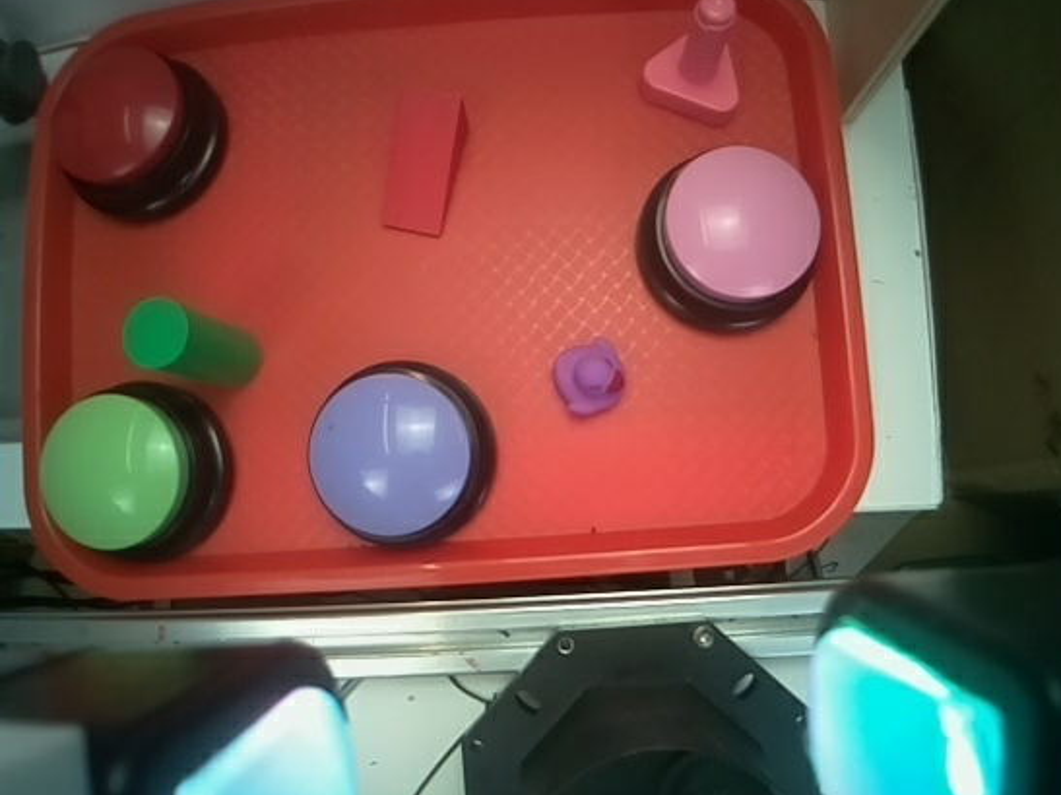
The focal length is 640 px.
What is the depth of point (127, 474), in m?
0.261
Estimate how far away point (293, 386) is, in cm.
30.3
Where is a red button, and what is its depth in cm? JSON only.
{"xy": [127, 119], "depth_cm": 28.2}
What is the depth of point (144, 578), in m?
0.288
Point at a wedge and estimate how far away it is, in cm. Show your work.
Pixel: (425, 161)
Edge pixels: (412, 231), (435, 91)
Span in pixels = √((435 - 412)² + (231 - 91)²) = 142 px
Physical span ≈ 7.1 cm
Depth = focal length × physical span / span in pixels = 640 × 7.1 / 142 = 32.0 cm
